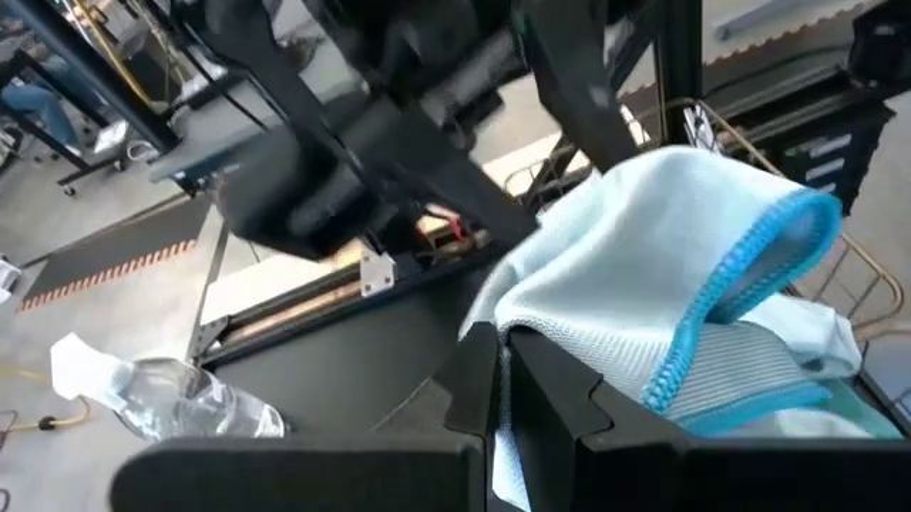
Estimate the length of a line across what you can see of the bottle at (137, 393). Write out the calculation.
Actual span ≈ 25.8 cm
Edge pixels: (51, 373), (290, 430)
Apparent span = √((290 - 51)² + (430 - 373)²) = 246 px
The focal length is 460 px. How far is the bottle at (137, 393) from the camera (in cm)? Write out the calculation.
Distance from the camera = focal length × actual span / apparent span = 460 × 25.8 / 246 = 48.2 cm
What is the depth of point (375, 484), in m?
0.036
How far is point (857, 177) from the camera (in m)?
0.577
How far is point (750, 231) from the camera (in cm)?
11.0
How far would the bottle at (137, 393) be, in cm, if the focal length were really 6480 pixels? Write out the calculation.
Distance from the camera = focal length × actual span / apparent span = 6480 × 25.8 / 246 = 679.6 cm
